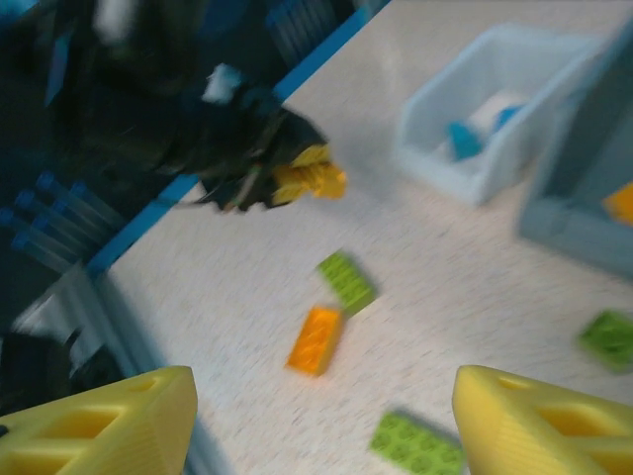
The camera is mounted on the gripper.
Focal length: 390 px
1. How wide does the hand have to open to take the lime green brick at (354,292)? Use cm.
3.0 cm.
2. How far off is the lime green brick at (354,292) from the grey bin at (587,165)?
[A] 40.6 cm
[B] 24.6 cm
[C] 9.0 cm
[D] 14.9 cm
[B] 24.6 cm
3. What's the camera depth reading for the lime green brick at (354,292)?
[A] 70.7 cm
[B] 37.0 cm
[B] 37.0 cm
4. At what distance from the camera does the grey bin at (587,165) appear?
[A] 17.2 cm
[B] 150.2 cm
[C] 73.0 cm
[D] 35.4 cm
[D] 35.4 cm
